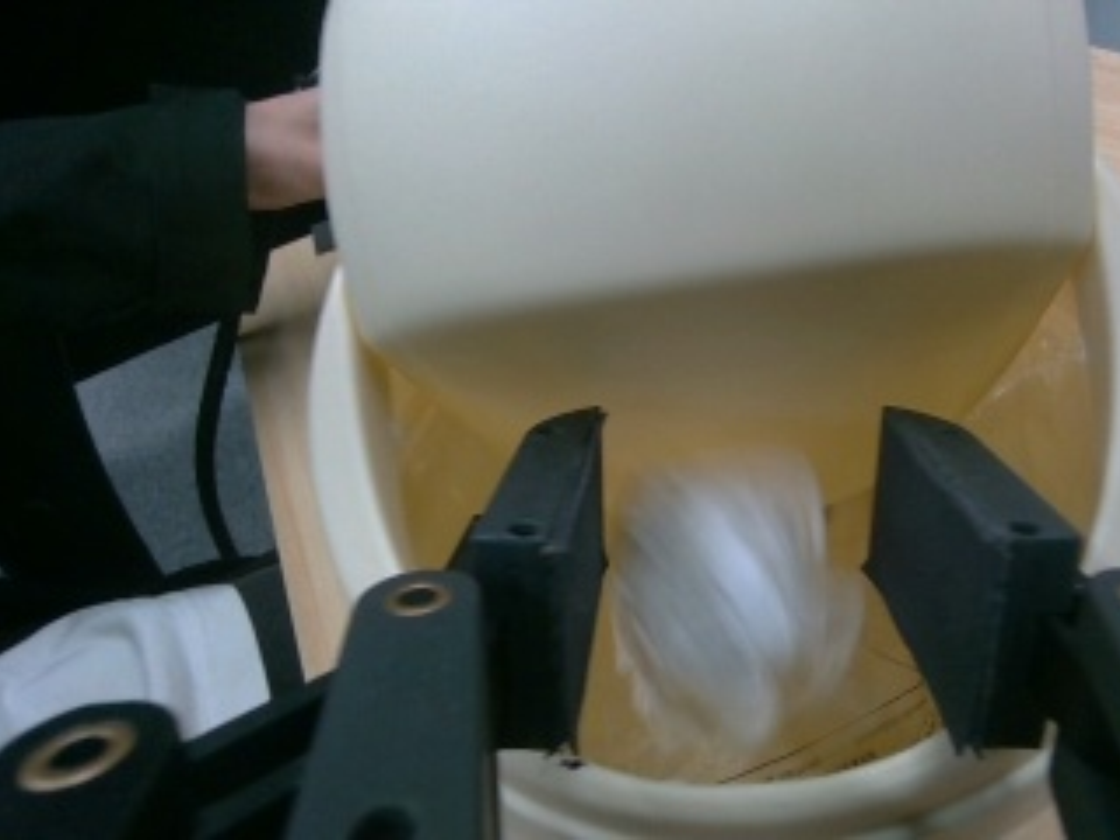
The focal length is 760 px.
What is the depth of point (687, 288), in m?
0.094
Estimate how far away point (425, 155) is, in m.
0.094
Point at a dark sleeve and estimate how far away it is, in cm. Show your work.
Position in the image: (92, 218)
Endpoints: (83, 118), (101, 320)
Size in the image = √((101 - 83)² + (320 - 118)²) = 203 px
Actual size ≈ 8.8 cm
Depth = focal length × actual size / size in the image = 760 × 8.8 / 203 = 32.9 cm
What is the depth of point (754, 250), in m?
0.091
